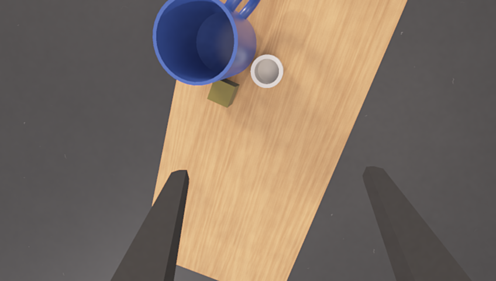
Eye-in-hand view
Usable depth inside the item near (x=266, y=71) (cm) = 2.1
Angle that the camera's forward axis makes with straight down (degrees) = 20
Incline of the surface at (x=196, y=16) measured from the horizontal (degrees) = 90
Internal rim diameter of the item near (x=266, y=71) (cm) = 2.7
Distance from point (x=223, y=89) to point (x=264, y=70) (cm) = 5.3
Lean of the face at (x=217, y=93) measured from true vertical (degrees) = 90
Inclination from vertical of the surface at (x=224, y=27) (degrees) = 90
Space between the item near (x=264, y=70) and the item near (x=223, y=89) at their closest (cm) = 2.1
